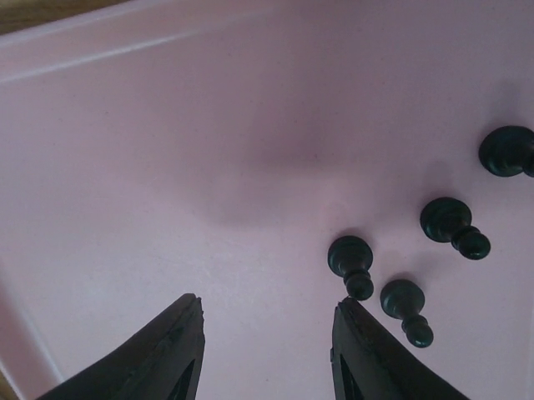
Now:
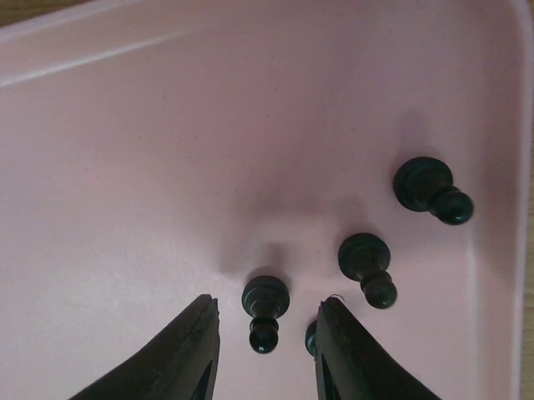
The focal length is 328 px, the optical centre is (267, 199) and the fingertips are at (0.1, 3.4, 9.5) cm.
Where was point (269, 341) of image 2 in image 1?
[366, 288]
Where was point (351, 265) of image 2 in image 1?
[437, 224]
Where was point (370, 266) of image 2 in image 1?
[457, 223]
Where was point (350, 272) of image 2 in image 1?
[433, 231]
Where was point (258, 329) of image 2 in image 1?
[355, 279]
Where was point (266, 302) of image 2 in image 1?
[354, 258]
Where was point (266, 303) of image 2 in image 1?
[354, 259]
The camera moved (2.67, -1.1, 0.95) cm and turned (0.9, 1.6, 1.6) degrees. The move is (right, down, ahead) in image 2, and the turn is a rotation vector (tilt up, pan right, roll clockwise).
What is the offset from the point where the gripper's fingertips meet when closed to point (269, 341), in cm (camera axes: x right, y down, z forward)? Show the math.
Match in image 1: (366, 288)
Lens distortion: small
Corrected for the turn = (366, 288) rotated by (-0.9, -1.6, -1.6) degrees = (359, 290)
Parallax in x = 359 - 269 = 90 px
Pixels from centre = 359 - 267 = 92 px
Depth = (focal length * move right - pixels from centre * move ahead) / parallax = (328 * 2.67 - 92 * 0.95) / 90 = (875.76 - 87.4) / 90 = 788.36 / 90 = 8.8 cm
Right of the camera = (x - centre x) * depth / focal length = (269 - 267) * 8.8 / 328 = 0.1 cm
Down from the camera = (y - centre y) * depth / focal length = (341 - 199) * 8.8 / 328 = 3.8 cm
From the fingertips = (right, down, depth) - fingertips = (0.1, 3.8, 8.8) - (0.1, 3.4, 9.5) = (0.0, 0.4, -0.7) cm
Between the fingers? yes
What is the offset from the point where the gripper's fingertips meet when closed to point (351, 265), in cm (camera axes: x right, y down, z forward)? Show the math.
Match in image 1: (437, 224)
Lens distortion: small
Corrected for the turn = (437, 224) rotated by (-0.9, -1.6, -1.6) degrees = (426, 224)
Parallax in x = 426 - 351 = 75 px
Pixels from centre = 426 - 267 = 159 px
Depth = (focal length * move right - pixels from centre * move ahead) / parallax = (328 * 2.67 - 159 * 0.95) / 75 = (875.76 - 151.05) / 75 = 724.71 / 75 = 9.7 cm
Right of the camera = (x - centre x) * depth / focal length = (351 - 267) * 9.7 / 328 = 2.5 cm
Down from the camera = (y - centre y) * depth / focal length = (265 - 199) * 9.7 / 328 = 2.0 cm
From the fingertips = (right, down, depth) - fingertips = (2.5, 2.0, 9.7) - (0.1, 3.4, 9.5) = (2.4, -1.4, 0.2) cm
Between the fingers? maybe
